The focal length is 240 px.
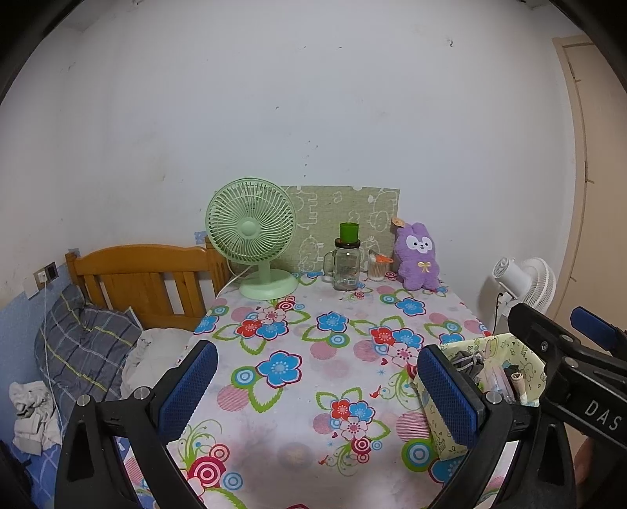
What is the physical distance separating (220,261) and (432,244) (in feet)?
2.24

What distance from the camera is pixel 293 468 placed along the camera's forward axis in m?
0.24

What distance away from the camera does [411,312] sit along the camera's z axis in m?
0.57

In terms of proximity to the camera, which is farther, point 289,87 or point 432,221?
point 432,221

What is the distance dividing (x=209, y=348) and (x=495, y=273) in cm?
94.6

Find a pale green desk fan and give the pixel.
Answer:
(252, 235)

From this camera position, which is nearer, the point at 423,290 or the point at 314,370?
the point at 314,370

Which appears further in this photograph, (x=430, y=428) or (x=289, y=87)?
(x=289, y=87)

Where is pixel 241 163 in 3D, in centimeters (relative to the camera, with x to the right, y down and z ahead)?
(-23.1, -33.9, 66.6)

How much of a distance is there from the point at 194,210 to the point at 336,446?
0.77 metres

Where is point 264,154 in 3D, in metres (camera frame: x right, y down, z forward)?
(-0.156, -0.361, 0.659)

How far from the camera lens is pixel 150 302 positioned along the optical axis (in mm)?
817

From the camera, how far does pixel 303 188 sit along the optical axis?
70.7 cm

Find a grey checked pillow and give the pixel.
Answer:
(78,345)

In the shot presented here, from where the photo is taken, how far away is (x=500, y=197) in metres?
0.70

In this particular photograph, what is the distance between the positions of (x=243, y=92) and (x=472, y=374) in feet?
2.91

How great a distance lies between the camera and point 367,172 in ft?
2.25

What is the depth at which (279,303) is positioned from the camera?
2.048ft

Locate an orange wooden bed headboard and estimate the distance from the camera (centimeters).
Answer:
(136, 274), 76.6 centimeters

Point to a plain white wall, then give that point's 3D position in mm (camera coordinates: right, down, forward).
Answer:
[314, 98], at (-6, -528, 588)

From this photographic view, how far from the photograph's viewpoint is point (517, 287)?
65.1 centimetres
